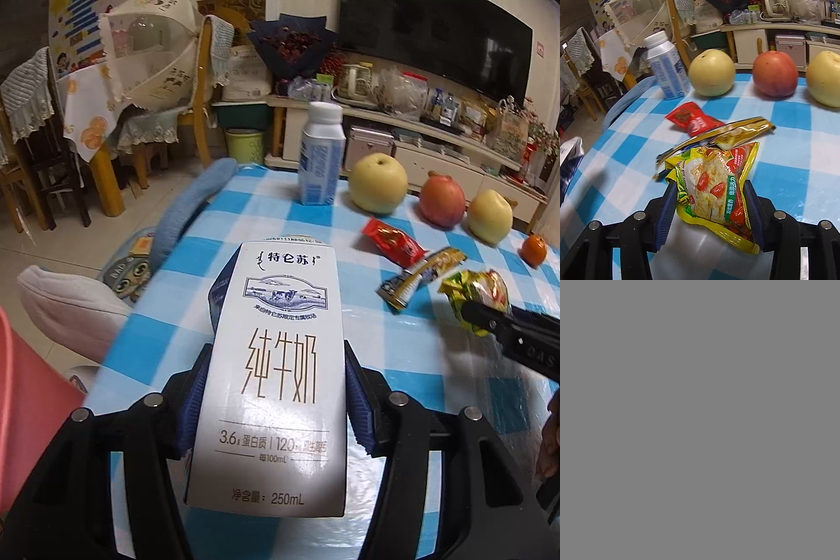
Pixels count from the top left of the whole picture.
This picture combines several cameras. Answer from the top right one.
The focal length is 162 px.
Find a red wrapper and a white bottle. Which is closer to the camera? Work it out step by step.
Red wrapper: pixel (694, 122), depth ≈ 19.5 cm
White bottle: pixel (666, 67), depth ≈ 25.3 cm
Comparison: 19.5 < 25.3
Closer: red wrapper
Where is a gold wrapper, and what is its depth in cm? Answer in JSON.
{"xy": [737, 131], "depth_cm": 17.7}
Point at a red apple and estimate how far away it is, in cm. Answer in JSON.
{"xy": [775, 73], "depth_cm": 19.3}
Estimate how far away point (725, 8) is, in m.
0.898
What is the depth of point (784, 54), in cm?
19.4
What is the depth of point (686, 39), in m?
1.156
